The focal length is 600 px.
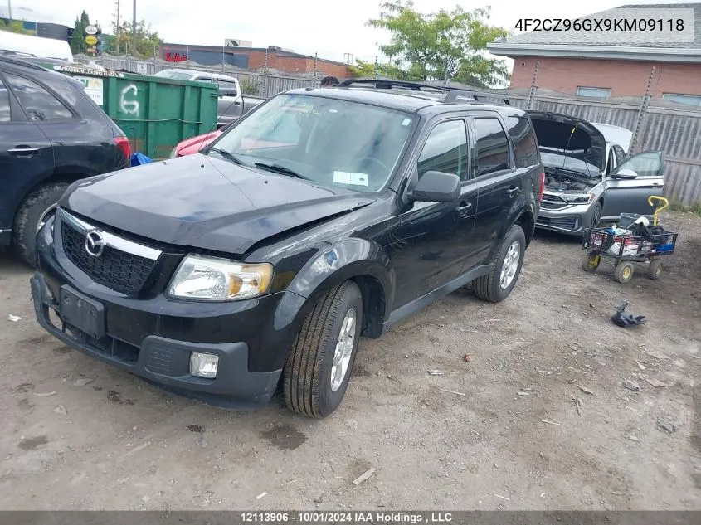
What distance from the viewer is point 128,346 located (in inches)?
120

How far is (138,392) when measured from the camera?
3639 millimetres

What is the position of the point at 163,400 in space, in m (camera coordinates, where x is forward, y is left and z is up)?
(3.61, 1.13, -0.83)

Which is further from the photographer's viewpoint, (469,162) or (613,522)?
(469,162)

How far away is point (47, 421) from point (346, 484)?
5.47ft

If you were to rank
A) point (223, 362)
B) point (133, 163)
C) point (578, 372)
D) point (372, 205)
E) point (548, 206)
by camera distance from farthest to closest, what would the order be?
1. point (548, 206)
2. point (133, 163)
3. point (578, 372)
4. point (372, 205)
5. point (223, 362)

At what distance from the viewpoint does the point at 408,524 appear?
2873 millimetres

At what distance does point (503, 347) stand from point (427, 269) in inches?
49.0

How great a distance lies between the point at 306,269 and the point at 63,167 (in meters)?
3.23

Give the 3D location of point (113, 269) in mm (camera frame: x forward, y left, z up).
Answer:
(3055, 1213, -34)

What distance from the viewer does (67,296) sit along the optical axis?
10.4ft

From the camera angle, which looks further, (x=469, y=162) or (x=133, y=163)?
(x=133, y=163)

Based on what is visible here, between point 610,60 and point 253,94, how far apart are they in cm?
1225

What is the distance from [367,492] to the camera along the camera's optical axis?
3.03 m

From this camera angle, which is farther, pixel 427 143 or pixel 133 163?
pixel 133 163

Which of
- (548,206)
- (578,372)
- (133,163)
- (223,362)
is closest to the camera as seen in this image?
(223,362)

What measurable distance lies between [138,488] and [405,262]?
210cm

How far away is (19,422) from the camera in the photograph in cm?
323

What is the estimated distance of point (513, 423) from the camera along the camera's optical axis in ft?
12.7

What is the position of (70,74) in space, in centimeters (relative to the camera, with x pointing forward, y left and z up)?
(727, 340, 229)

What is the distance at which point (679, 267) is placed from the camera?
856 centimetres

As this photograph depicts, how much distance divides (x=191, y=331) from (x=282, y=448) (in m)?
0.92

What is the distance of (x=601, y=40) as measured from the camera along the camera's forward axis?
60.0 ft
